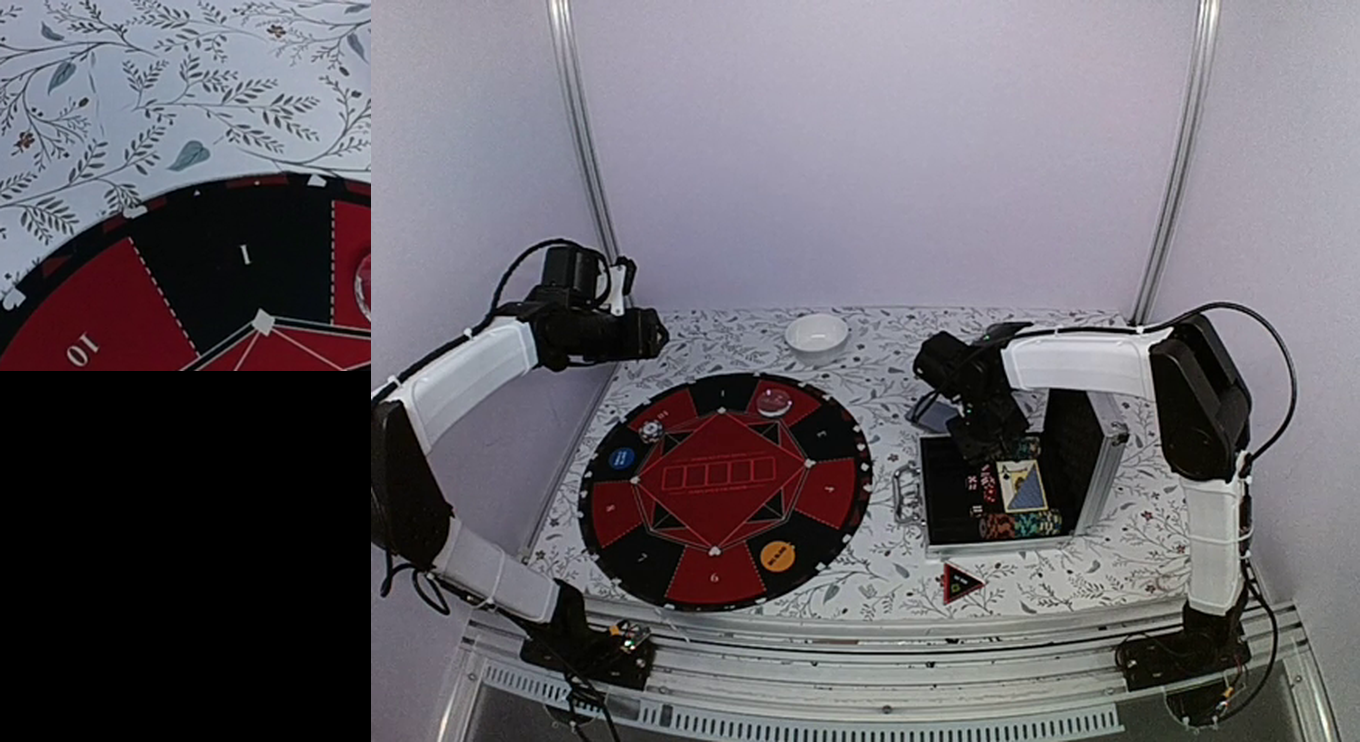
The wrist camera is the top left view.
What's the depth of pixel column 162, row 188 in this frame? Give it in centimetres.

About 34.1 centimetres from the camera.

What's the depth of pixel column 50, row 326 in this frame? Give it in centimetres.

About 29.5 centimetres from the camera.

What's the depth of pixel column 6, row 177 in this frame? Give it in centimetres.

About 33.6 centimetres from the camera.

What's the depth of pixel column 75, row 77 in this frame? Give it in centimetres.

About 37.5 centimetres from the camera.

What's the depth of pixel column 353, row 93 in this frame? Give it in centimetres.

About 38.9 centimetres from the camera.

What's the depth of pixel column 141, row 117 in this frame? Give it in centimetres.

About 36.3 centimetres from the camera.

